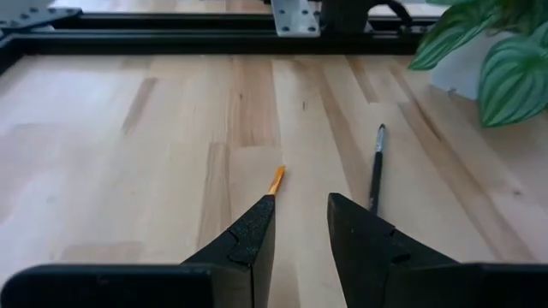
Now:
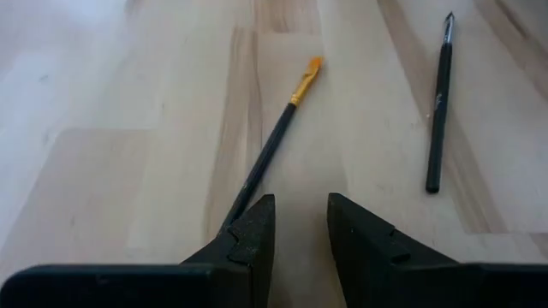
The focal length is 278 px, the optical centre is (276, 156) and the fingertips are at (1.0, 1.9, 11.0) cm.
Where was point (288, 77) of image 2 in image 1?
[256, 187]
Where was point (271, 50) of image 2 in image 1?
[241, 162]
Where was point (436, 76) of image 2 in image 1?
[370, 181]
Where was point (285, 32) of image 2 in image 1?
[252, 145]
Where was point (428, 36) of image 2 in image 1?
[365, 144]
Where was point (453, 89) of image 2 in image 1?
[383, 190]
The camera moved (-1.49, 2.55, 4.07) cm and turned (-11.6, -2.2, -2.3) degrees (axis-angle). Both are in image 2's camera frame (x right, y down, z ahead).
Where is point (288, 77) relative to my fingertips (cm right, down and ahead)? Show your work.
Match in image 1: (256, 187)
Lens distortion: small
Corrected for the turn = (256, 187) rotated by (11.6, 2.2, 2.3) degrees = (267, 130)
Shift in y = 130 - 77 = 53 px
Pixels from centre = 130 - 156 = -26 px
Depth = (focal length * move down - pixels from centre * move ahead) / shift = (278 * 2.55 - (-26) * 4.07) / 53 = (708.9 - (-105.82)) / 53 = 814.72 / 53 = 15.4 cm
Right of the camera = (x - centre x) * depth / focal length = (288 - 276) * 15.4 / 278 = 0.7 cm
Down from the camera = (y - centre y) * depth / focal length = (77 - 156) * 15.4 / 278 = -4.4 cm
From the fingertips = (right, down, depth) - fingertips = (0.7, -4.4, 15.4) - (1.0, 1.9, 11.0) = (-0.3, -6.3, 4.4) cm
Would closing now pinch that exact spot? no
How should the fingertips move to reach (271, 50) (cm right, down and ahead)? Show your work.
Match in image 1: (241, 162)
Lens distortion: small
Corrected for the turn = (241, 162) rotated by (11.6, 2.2, 2.3) degrees = (252, 104)
Shift in y = 104 - 50 = 54 px
Pixels from centre = 104 - 156 = -52 px
Depth = (focal length * move down - pixels from centre * move ahead) / shift = (278 * 2.55 - (-52) * 4.07) / 54 = (708.9 - (-211.64)) / 54 = 920.54 / 54 = 17.0 cm
Right of the camera = (x - centre x) * depth / focal length = (271 - 276) * 17.0 / 278 = -0.3 cm
Down from the camera = (y - centre y) * depth / focal length = (50 - 156) * 17.0 / 278 = -6.5 cm
From the fingertips = (right, down, depth) - fingertips = (-0.3, -6.5, 17.0) - (1.0, 1.9, 11.0) = (-1.3, -8.4, 6.0) cm
Would closing now pinch that exact spot? no
